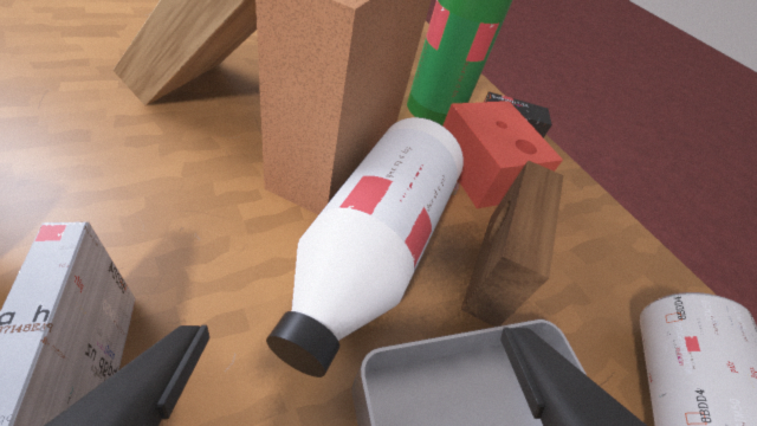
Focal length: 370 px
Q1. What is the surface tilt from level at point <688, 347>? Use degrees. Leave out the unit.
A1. 55

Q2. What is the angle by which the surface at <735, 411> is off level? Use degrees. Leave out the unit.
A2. 32

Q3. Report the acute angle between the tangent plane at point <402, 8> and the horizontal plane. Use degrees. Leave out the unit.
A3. 90

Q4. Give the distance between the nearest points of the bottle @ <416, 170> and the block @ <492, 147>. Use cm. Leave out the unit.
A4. 2.2

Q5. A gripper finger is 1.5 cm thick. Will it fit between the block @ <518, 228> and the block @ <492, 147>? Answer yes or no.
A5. no

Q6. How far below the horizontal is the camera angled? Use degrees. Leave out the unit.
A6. 48

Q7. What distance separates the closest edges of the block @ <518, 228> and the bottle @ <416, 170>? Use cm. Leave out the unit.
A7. 3.5

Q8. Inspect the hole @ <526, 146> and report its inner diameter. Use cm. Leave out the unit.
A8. 1.7

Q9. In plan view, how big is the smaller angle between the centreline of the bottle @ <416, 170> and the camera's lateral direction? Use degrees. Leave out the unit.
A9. 65

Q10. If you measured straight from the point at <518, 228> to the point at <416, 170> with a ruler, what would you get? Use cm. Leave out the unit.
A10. 6.4

